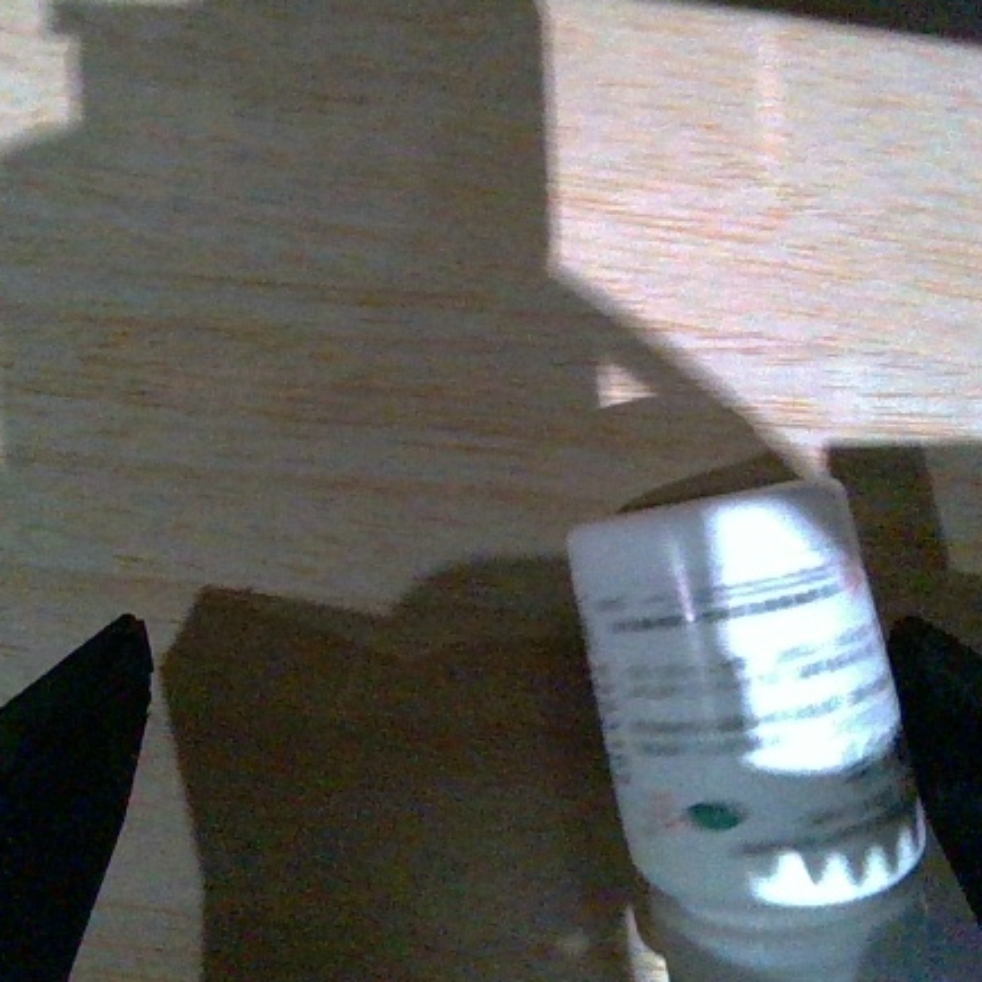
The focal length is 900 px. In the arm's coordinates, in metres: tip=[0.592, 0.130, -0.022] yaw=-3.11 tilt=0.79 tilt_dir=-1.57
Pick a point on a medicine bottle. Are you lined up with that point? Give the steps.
Medicine bottle: pixel (743, 689)
Spot straight below the gripper: (502, 654)
Offset right in the image ≈ 0.021 m
Offset up in the image ≈ -0.004 m
Image right, in the arm's axes = (cos(yaw), sin(yaw)) = (cos(-3.11), sin(-3.11)) = (-1.000, -0.032)
Image up, in the arm's axes = (-sin(yaw), cos(yaw)) = (0.032, -1.000)
Move = offset right * image right + offset up * image up = 0.021 * (-1.000, -0.032) + (-0.004) * (0.032, -1.000) = (-0.021, 0.003) m
Goal = tip + move = (0.592, 0.130) + (-0.021, 0.003) = (0.571, 0.133) m
Length of the move = sqrt((-0.021)^2 + 0.003^2) = 0.021 m
Lined up (within 0.02 m)? 0.021 >= 0.02, so no
